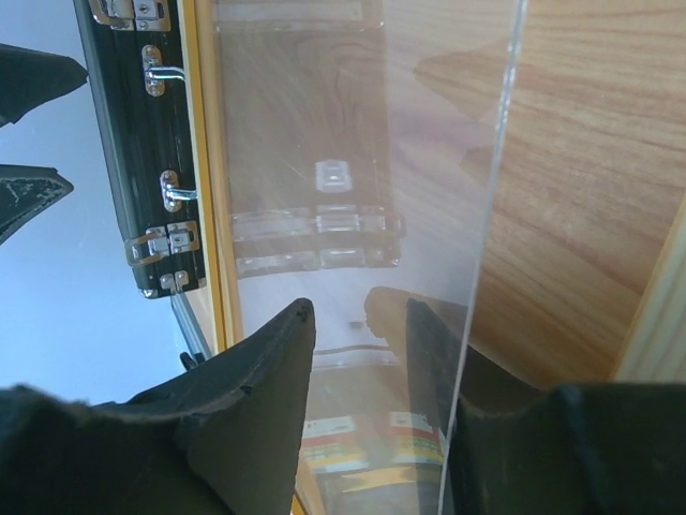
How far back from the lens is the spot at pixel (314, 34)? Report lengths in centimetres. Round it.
Approximately 19 centimetres.
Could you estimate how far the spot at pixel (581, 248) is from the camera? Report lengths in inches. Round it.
Approximately 4 inches.
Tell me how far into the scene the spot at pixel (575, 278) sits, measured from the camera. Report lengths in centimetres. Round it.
Approximately 10 centimetres.
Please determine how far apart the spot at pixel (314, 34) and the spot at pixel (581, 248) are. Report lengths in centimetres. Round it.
Approximately 14 centimetres.
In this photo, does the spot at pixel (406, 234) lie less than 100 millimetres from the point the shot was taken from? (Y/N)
N.
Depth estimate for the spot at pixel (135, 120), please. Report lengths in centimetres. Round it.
Approximately 37 centimetres.
